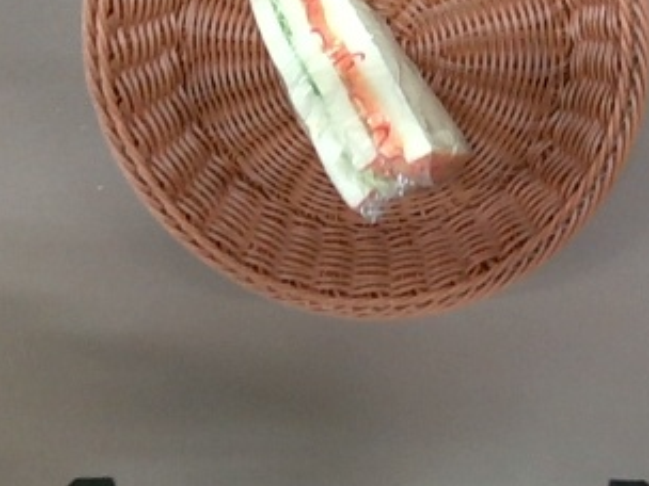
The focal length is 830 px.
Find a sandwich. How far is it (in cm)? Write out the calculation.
Location: (385, 139)
Edge pixels: (296, 108), (394, 40)
Size in pixels = sqrt((394 - 296)**2 + (108 - 40)**2) = 119 px
True size ~ 5.7 cm
Depth = focal length * true size / size in pixels = 830 * 5.7 / 119 = 39.8 cm
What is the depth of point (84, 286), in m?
0.539
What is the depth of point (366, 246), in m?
0.499
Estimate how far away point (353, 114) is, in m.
0.378
